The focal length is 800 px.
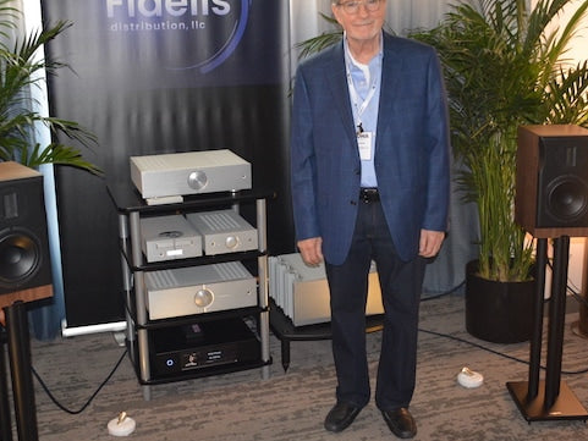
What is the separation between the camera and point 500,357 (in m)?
3.43

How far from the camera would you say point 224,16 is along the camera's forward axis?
3.58 meters

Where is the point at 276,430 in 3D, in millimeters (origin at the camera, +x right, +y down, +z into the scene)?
(-61, 739, 2872)

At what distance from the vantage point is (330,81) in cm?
255

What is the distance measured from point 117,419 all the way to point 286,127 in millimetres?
1583

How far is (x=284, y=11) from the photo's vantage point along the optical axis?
365 centimetres

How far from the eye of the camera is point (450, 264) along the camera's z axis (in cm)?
422

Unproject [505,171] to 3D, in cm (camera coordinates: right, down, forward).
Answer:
(91, -21, 348)

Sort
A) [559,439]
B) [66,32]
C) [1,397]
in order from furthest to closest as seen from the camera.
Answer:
[66,32] → [559,439] → [1,397]

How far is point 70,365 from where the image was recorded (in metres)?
3.45

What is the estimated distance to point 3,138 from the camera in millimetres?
3131

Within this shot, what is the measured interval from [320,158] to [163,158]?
2.78 feet

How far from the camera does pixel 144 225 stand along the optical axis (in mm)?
3220

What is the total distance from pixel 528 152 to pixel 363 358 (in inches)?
35.8

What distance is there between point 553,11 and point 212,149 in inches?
62.7

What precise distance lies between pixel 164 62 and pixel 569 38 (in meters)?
1.73

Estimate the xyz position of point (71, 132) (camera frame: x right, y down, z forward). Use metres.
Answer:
(-0.98, -0.39, 3.48)

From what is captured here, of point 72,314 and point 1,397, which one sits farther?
point 72,314

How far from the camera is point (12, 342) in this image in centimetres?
228

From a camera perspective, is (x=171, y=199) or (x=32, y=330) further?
(x=32, y=330)

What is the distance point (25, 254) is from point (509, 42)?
2.15 metres

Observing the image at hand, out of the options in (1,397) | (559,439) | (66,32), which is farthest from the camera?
(66,32)

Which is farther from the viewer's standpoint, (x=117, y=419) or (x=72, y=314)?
(x=72, y=314)
